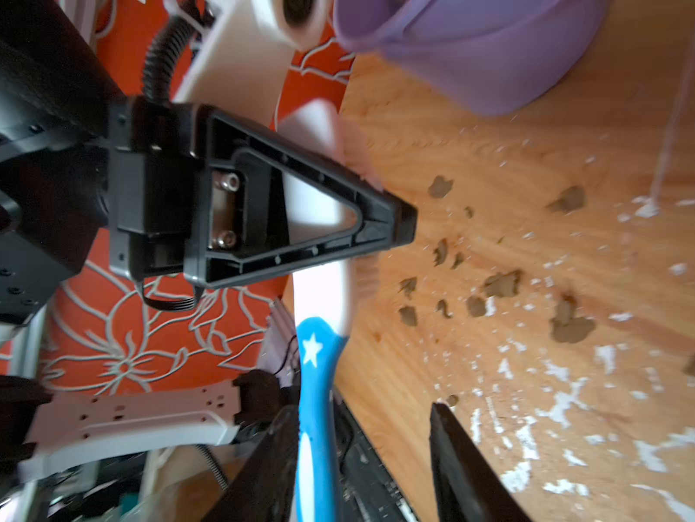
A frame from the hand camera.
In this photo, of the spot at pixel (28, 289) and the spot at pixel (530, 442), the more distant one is the spot at pixel (530, 442).
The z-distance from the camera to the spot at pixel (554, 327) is 0.239 metres.
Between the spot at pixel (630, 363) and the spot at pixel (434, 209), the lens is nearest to the spot at pixel (630, 363).
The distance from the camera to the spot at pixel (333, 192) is 0.111 metres.
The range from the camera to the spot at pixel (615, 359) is 0.204 metres.
